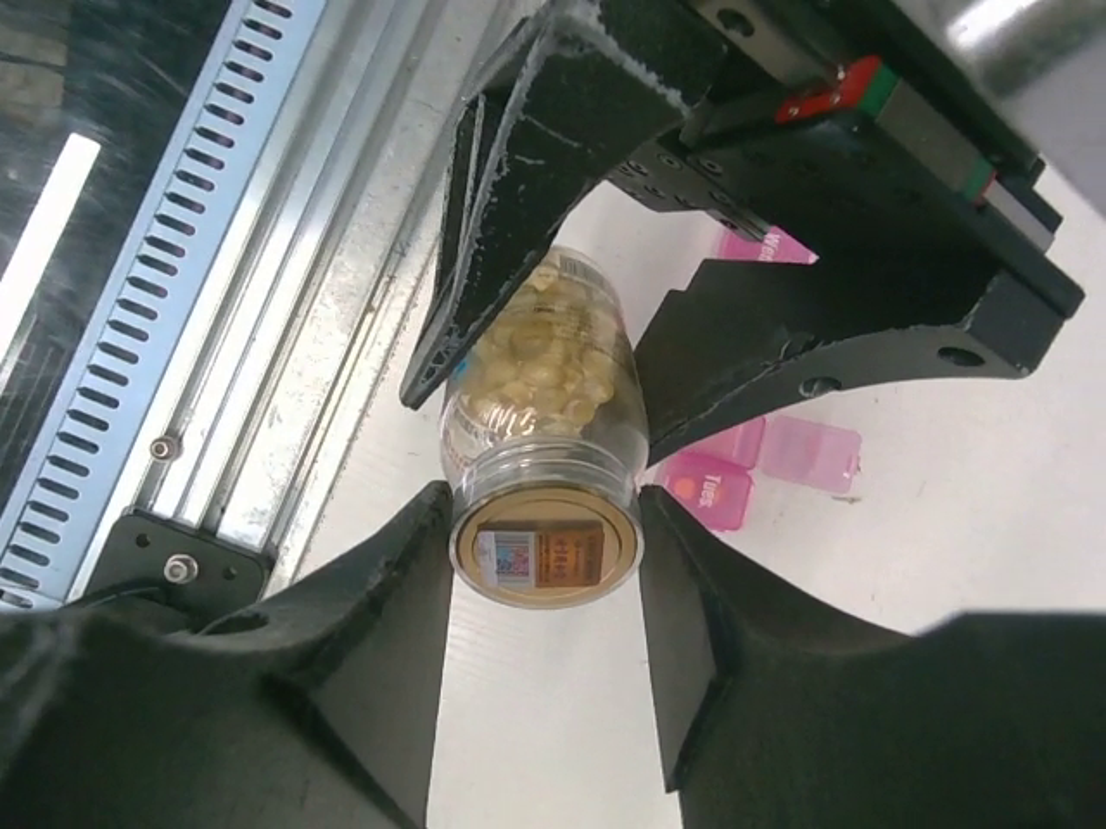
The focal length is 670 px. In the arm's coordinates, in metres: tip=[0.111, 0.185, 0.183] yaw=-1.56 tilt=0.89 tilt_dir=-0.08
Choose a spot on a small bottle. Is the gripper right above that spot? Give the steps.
Small bottle: at (543, 415)
Going straight down, the gripper lands at: (549, 498)
Error right in the image: about -0.002 m
Error up in the image: about 0.018 m
Image right, in the arm's axes = (cos(yaw), sin(yaw)) = (cos(-1.56), sin(-1.56)) = (0.011, -1.000)
Image up, in the arm's axes = (-sin(yaw), cos(yaw)) = (1.000, 0.011)
Move = error right * image right + error up * image up = -0.002 * (0.011, -1.000) + 0.018 * (1.000, 0.011) = (0.018, 0.002) m
Goal = tip + move = (0.111, 0.185) + (0.018, 0.002) = (0.129, 0.187) m
Distance to move = sqrt(0.018^2 + 0.002^2) = 0.018 m
Lined up (within 0.02 m)? 0.018 < 0.02, so yes
